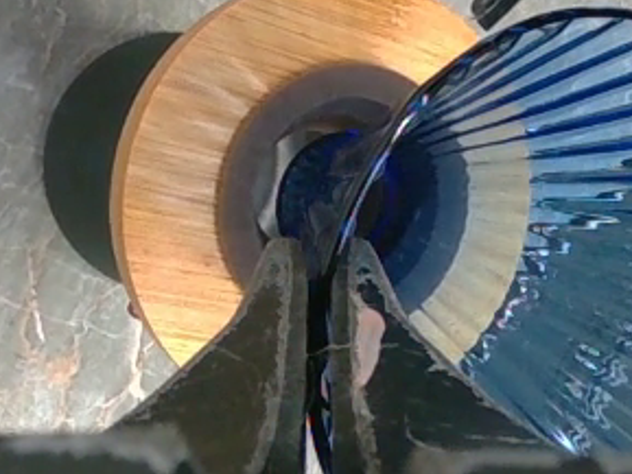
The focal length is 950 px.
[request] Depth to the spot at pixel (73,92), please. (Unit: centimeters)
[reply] Roughly 31 cm
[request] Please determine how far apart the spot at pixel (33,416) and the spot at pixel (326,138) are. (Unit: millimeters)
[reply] Roughly 185 mm
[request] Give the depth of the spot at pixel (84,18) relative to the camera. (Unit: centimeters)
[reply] Roughly 32 cm
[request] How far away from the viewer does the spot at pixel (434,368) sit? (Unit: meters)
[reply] Roughly 0.09 m
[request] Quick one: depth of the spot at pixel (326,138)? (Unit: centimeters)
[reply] Roughly 20 cm
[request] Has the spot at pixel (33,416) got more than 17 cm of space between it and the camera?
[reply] Yes
